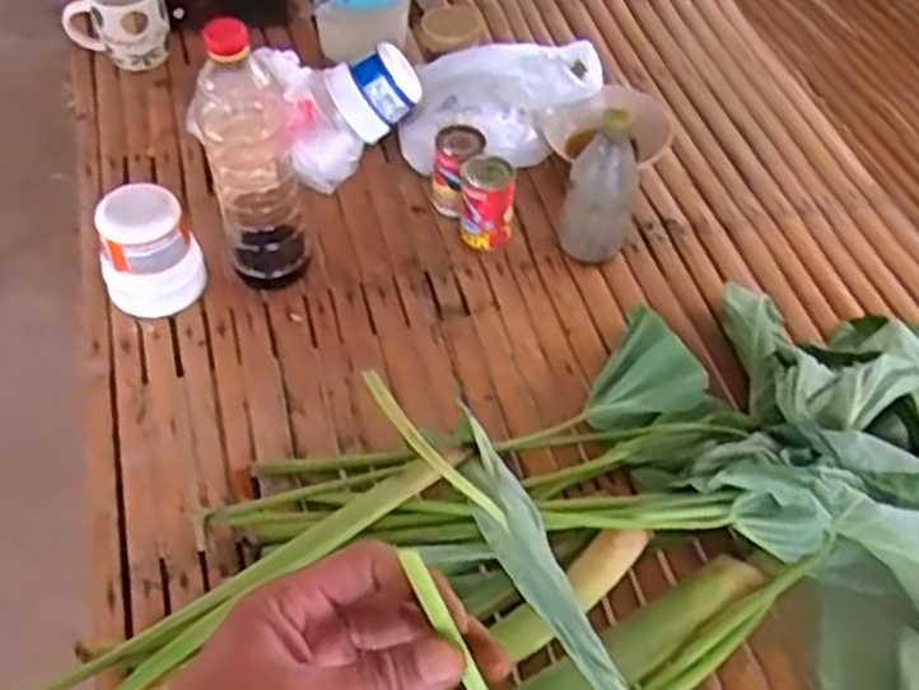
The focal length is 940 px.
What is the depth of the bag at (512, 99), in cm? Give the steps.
Opposite edges: (416, 106), (599, 90)
True size ≈ 20.2 cm
Size in the image = √((599 - 416)² + (106 - 90)²) = 184 px
Depth = focal length · true size / size in the image = 940 · 20.2 / 184 = 103.2 cm
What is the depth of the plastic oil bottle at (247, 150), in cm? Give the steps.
Opposite edges: (207, 22), (295, 279)
True size ≈ 24.7 cm
Size in the image = √((295 - 207)² + (279 - 22)²) = 272 px
Depth = focal length · true size / size in the image = 940 · 24.7 / 272 = 85.4 cm
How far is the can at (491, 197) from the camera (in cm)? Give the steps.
Opposite edges: (488, 155), (487, 251)
True size ≈ 9.7 cm
Size in the image = √((488 - 487)² + (251 - 155)²) = 96 px
Depth = focal length · true size / size in the image = 940 · 9.7 / 96 = 95.0 cm
